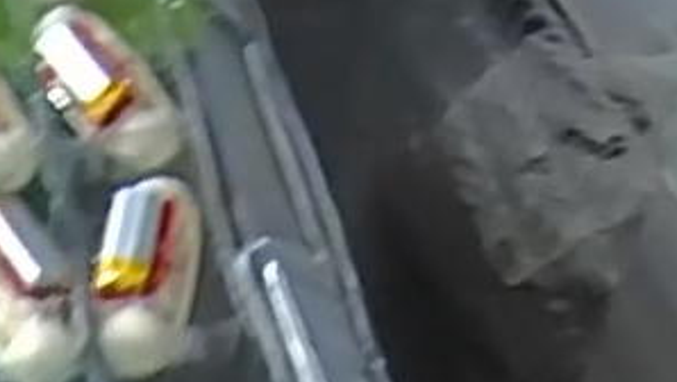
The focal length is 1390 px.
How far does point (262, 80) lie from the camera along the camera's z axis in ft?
1.445

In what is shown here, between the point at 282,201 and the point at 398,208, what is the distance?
101.0cm

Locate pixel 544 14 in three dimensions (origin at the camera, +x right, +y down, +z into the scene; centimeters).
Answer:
(19.3, -16.5, 131.6)

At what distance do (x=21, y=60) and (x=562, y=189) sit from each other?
0.858m

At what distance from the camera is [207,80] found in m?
0.415

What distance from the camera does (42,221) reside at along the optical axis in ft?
1.285

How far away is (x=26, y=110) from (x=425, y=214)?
1001 millimetres

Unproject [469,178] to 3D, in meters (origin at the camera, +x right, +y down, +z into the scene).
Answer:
(0.130, -0.012, 1.395)

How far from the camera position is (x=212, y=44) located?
0.432 meters

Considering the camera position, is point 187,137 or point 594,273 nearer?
point 187,137

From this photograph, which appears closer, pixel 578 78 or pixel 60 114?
pixel 60 114

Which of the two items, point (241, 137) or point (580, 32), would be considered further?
point (580, 32)

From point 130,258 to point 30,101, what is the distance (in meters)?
0.070

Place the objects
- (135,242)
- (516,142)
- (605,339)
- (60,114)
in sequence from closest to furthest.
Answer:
(135,242) → (60,114) → (605,339) → (516,142)

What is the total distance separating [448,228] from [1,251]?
1.026 m

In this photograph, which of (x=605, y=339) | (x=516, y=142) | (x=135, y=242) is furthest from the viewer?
(x=516, y=142)

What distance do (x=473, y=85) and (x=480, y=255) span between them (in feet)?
0.591

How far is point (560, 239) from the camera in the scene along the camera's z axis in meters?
1.226

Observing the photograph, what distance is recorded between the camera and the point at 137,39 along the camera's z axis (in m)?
0.462

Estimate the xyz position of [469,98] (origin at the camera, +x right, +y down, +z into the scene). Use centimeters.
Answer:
(13.2, -9.3, 142.1)

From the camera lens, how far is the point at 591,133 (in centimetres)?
135.4

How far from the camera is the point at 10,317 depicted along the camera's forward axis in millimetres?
372

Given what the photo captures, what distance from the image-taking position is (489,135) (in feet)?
4.492
